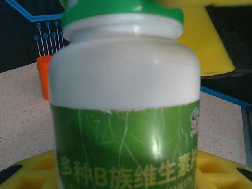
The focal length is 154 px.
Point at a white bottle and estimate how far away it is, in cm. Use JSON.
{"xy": [126, 98], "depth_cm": 4.3}
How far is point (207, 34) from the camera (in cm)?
9.3
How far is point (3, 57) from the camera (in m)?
0.48
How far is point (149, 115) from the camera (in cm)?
4.4
